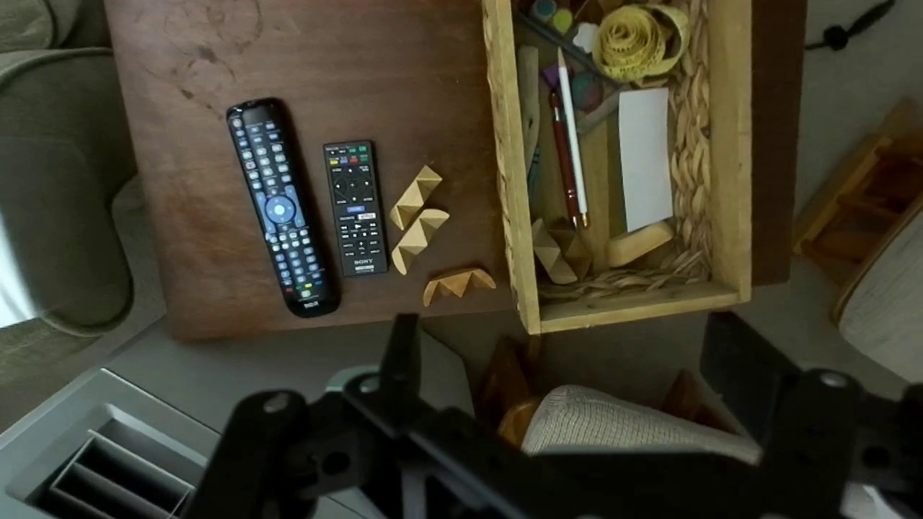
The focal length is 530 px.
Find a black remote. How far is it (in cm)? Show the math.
Position in the image: (257, 121)
Endpoints: (252, 100), (319, 314)
Size in pixels = √((319 − 252)² + (314 − 100)²) = 224 px
Real size ≈ 21.2 cm
Depth = focal length × real size / size in pixels = 530 × 21.2 / 224 = 50.2 cm
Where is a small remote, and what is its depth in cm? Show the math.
Position in the image: (347, 156)
Endpoints: (347, 142), (366, 274)
Size in pixels = √((366 − 347)² + (274 − 142)²) = 133 px
Real size ≈ 12.8 cm
Depth = focal length × real size / size in pixels = 530 × 12.8 / 133 = 51.0 cm
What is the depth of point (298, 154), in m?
0.515
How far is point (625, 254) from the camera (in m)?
0.524
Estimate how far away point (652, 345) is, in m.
1.179
